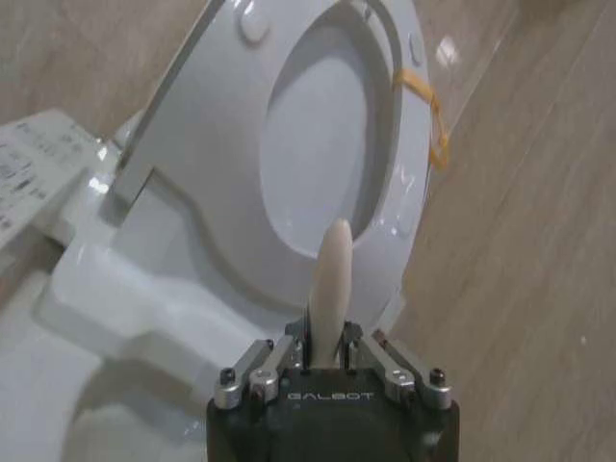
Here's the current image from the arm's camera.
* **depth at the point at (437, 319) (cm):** 75
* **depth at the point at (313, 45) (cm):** 47
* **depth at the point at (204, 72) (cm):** 32
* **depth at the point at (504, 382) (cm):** 59
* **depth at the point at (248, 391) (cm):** 12
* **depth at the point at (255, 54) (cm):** 34
